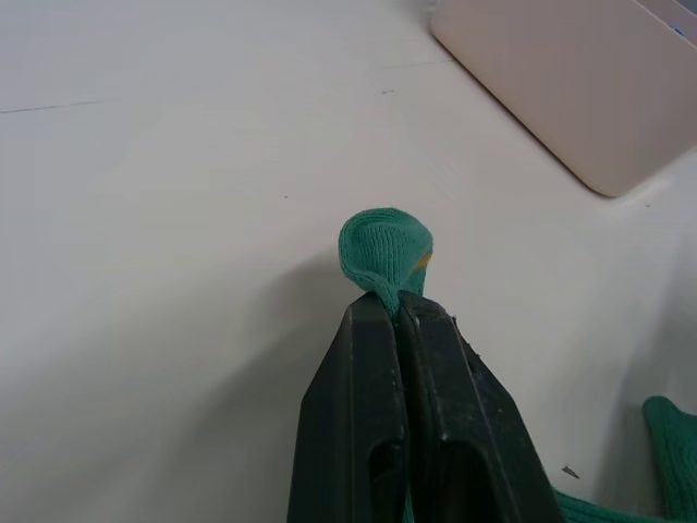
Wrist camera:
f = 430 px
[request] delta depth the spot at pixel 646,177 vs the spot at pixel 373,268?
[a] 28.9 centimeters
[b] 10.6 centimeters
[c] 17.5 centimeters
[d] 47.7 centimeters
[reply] [c]
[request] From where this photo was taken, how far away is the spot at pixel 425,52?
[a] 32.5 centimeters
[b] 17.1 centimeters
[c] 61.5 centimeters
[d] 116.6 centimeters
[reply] [a]
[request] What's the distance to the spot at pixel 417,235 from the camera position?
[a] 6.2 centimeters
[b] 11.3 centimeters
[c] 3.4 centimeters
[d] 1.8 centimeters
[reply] [b]
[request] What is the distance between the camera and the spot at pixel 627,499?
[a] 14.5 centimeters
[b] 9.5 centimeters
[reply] [a]
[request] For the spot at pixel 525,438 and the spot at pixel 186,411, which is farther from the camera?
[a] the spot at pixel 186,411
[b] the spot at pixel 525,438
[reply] [a]
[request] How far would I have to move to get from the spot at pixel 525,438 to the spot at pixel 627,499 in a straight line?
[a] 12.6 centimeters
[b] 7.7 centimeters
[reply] [a]
